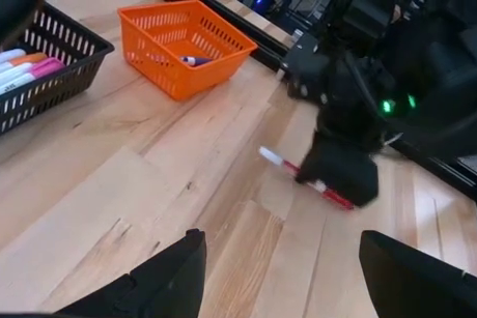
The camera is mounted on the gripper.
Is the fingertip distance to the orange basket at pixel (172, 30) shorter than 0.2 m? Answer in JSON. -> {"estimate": false}
